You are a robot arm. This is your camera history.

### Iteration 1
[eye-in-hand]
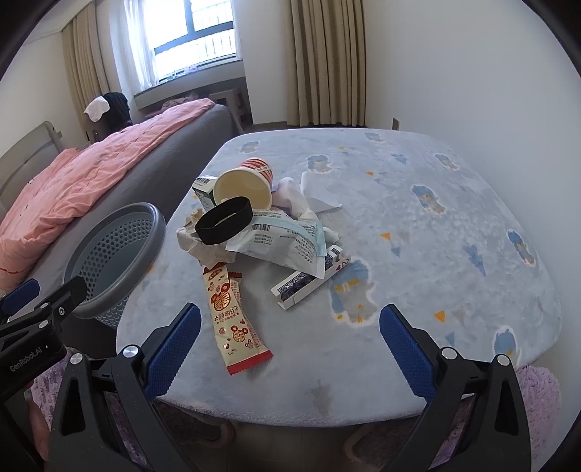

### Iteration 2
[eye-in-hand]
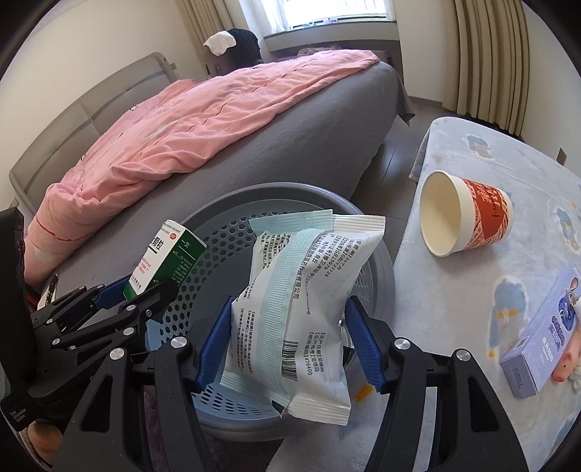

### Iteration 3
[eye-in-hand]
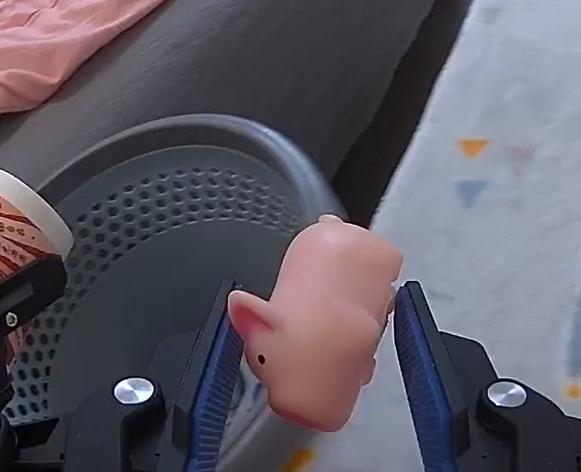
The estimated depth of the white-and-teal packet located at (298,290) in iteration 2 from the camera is 0.095 m.
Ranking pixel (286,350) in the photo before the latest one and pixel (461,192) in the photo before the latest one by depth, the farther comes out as pixel (461,192) in the photo before the latest one.
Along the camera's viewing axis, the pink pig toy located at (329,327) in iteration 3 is 0.104 m out.
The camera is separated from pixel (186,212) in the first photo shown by 0.367 m.
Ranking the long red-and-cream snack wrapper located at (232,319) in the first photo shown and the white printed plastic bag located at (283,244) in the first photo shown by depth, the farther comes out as the white printed plastic bag.
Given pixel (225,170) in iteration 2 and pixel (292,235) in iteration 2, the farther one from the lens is pixel (225,170) in iteration 2.
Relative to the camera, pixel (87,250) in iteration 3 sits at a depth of 0.383 m.
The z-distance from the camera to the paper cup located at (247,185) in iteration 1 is 0.248 m.
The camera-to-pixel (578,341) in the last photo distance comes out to 0.182 m.
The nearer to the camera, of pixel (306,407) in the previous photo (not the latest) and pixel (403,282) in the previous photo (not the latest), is pixel (306,407) in the previous photo (not the latest).
